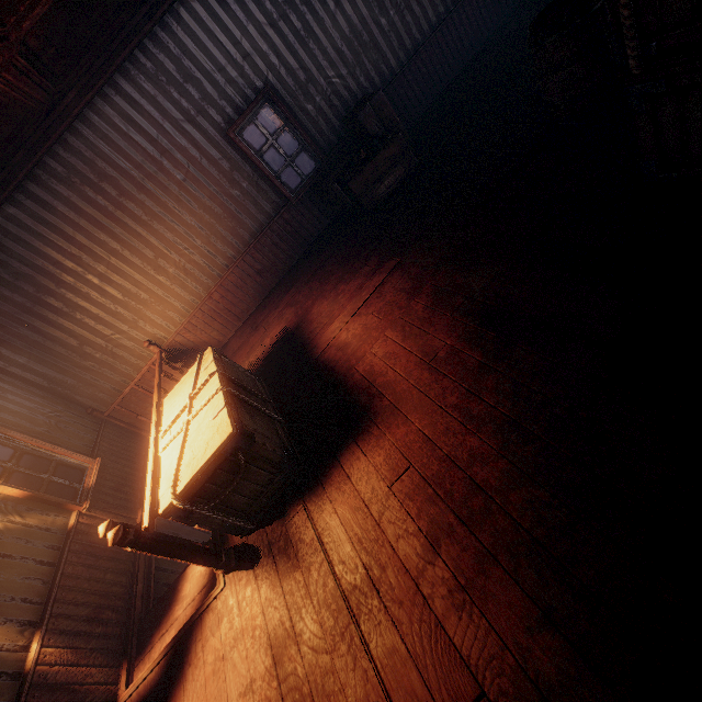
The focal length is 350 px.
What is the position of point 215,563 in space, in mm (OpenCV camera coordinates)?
(-1275, 1997, 3303)

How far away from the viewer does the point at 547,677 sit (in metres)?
1.63

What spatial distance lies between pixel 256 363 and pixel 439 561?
4.14 meters

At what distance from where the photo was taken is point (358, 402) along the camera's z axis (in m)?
3.55

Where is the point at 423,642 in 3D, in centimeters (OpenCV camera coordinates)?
(42, 169, 204)

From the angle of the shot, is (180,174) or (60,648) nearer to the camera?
(60,648)

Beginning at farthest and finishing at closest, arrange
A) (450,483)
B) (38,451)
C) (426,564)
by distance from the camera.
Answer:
(38,451) > (450,483) > (426,564)

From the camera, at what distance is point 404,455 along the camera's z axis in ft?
9.32

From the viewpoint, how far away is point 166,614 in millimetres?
3766

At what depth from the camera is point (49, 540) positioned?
4.16m

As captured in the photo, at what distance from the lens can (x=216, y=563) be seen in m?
3.31

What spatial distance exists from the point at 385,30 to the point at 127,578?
9431 mm

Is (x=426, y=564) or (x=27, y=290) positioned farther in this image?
(x=27, y=290)

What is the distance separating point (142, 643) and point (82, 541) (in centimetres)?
148

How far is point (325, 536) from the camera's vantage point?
9.52 feet

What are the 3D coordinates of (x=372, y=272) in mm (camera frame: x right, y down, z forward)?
(294, -1079, 4828)

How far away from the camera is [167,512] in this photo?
120 inches

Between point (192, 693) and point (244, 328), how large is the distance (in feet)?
17.1

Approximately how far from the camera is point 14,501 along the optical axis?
13.9ft

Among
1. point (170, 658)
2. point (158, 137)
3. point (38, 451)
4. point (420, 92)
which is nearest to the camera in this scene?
point (170, 658)

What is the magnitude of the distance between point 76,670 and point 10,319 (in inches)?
197

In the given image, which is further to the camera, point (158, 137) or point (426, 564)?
point (158, 137)

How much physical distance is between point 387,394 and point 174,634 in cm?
322
